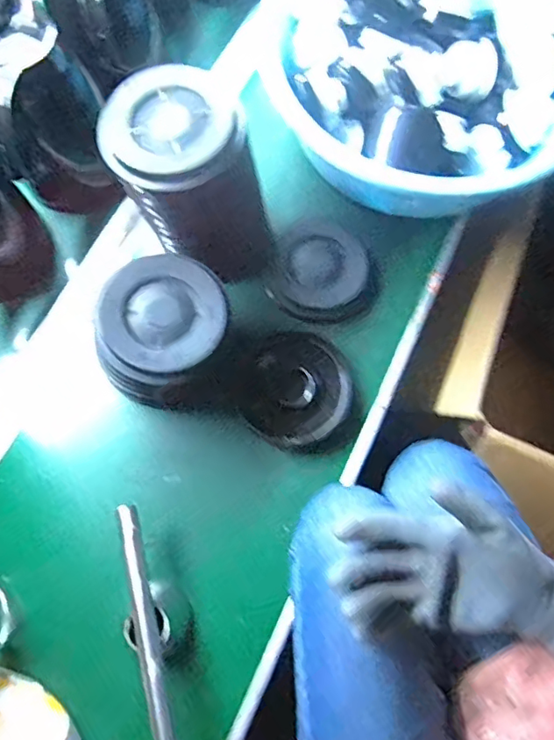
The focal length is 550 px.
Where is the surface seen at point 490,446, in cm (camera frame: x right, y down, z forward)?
(23.8, 8.4, 61.6)

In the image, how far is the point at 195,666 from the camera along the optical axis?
537 mm

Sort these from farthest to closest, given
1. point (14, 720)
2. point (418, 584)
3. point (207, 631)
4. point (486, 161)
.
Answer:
point (486, 161), point (207, 631), point (14, 720), point (418, 584)

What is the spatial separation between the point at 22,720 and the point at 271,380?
0.36m

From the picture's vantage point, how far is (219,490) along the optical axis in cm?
57.1

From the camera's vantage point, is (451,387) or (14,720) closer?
(14,720)

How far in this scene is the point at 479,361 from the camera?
0.65 m

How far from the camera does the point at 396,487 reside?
494 mm

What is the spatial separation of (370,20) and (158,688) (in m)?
0.68

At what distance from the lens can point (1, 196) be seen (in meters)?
0.53

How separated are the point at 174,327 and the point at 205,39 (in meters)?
0.46

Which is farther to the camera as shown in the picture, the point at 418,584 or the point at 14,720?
the point at 14,720

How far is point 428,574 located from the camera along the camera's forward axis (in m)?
0.41

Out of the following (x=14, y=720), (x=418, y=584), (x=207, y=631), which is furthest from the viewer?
(x=207, y=631)

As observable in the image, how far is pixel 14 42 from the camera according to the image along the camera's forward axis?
0.49 m

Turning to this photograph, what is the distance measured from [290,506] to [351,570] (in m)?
0.18

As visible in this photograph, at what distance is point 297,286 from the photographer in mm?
601

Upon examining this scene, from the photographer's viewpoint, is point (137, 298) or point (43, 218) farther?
point (43, 218)

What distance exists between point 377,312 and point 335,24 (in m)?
0.32

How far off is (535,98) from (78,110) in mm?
503

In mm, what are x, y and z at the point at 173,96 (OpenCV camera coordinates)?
(-88, -233, 453)

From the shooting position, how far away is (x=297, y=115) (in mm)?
530

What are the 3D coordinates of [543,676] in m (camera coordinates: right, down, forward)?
(0.203, 0.232, 0.434)
